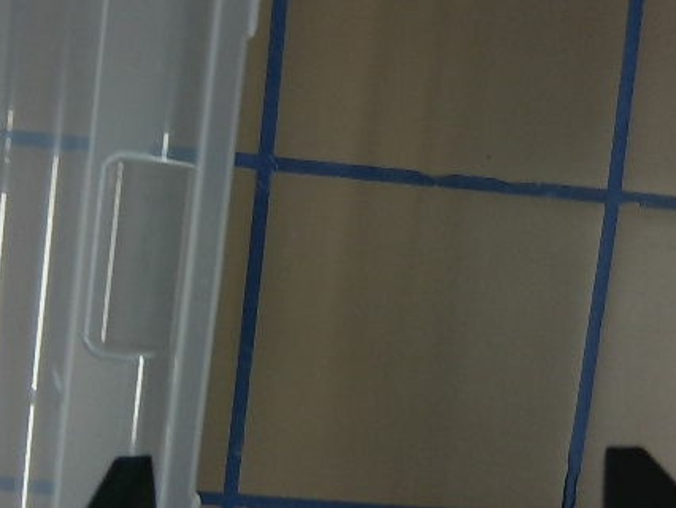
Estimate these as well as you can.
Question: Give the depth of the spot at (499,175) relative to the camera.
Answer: 49.8 cm

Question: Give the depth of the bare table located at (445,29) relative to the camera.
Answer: 47.9 cm

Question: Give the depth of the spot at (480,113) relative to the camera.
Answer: 49.0 cm

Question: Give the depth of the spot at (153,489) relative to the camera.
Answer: 14.7 cm

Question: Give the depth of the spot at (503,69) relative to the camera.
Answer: 48.6 cm

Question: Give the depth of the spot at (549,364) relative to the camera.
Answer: 52.4 cm

